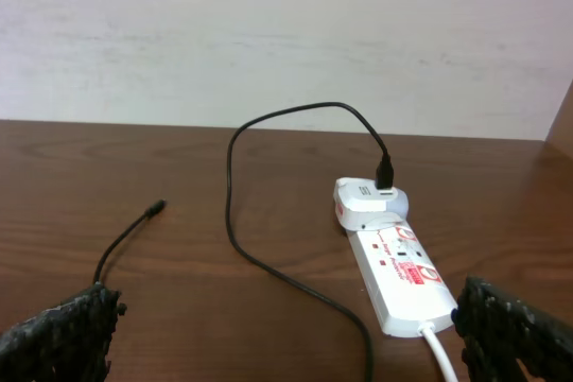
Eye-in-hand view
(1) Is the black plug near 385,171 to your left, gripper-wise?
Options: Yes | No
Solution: No
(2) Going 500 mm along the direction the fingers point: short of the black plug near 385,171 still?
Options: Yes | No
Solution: No
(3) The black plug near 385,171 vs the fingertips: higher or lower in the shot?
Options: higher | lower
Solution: higher
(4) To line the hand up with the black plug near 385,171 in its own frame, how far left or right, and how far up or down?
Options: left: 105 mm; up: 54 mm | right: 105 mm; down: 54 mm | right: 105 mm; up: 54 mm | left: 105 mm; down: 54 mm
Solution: right: 105 mm; down: 54 mm
